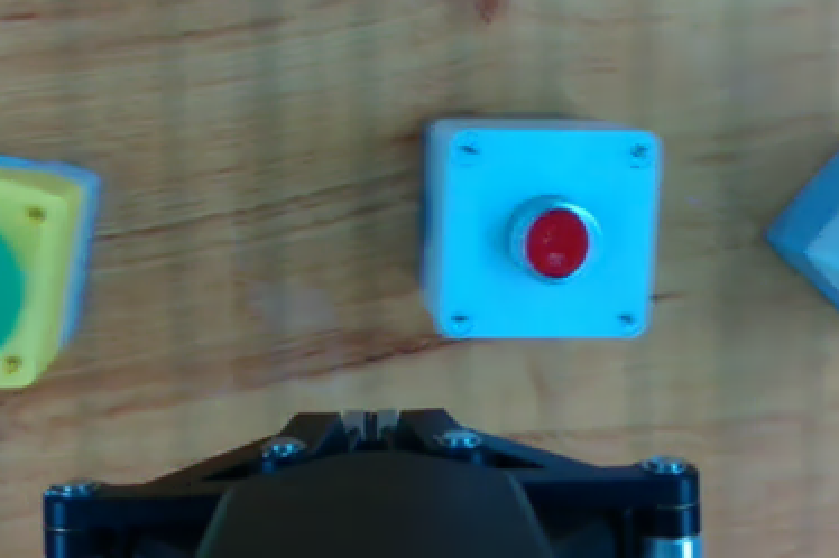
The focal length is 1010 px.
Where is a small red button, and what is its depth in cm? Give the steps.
Location: (557, 236)
Edge pixels: (557, 209), (557, 279)
Apparent size = 279 − 209 = 70 px
Real size ≈ 2.4 cm
Distance = focal length × real size / apparent size = 1010 × 2.4 / 70 = 34.6 cm
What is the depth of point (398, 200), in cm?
43.5
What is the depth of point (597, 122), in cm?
39.7
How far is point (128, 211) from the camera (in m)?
0.425
